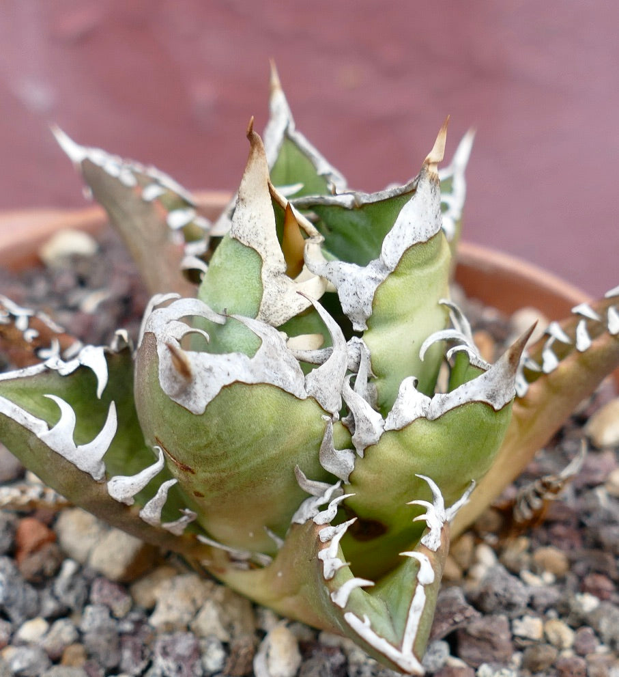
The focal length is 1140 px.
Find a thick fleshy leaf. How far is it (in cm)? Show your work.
Location: (236, 424)
Endpoints: (170, 305), (287, 524)
Apparent span = sqrt((287 - 170)^2 + (524 - 305)^2) = 248 px
Physical span: about 2.8 cm
Distance from the camera = focal length * physical span / apparent span = 1140 * 2.8 / 248 = 12.9 cm
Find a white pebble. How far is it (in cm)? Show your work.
Location: (67, 247)
Endpoints: (39, 255), (95, 240)
Apparent span = sqrt((95 - 39)^2 + (255 - 240)^2) = 58 px
Physical span: about 1.2 cm
Distance from the camera = focal length * physical span / apparent span = 1140 * 1.2 / 58 = 23.6 cm
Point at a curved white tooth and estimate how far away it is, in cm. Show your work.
Location: (331, 368)
Endpoints: (320, 304), (327, 410)
Apparent span = sqrt((327 - 320)^2 + (410 - 304)^2) = 106 px
Physical span: about 1.2 cm
Distance from the camera = focal length * physical span / apparent span = 1140 * 1.2 / 106 = 12.9 cm
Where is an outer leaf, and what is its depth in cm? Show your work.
Location: (142, 213)
Endpoints: (56, 128), (194, 292)
Apparent span = sqrt((194 - 56)^2 + (292 - 128)^2) = 214 px
Physical span: about 3.2 cm
Distance from the camera = focal length * physical span / apparent span = 1140 * 3.2 / 214 = 17.0 cm
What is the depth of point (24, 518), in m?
0.170
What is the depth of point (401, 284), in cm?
13.7
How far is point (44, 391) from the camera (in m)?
0.141
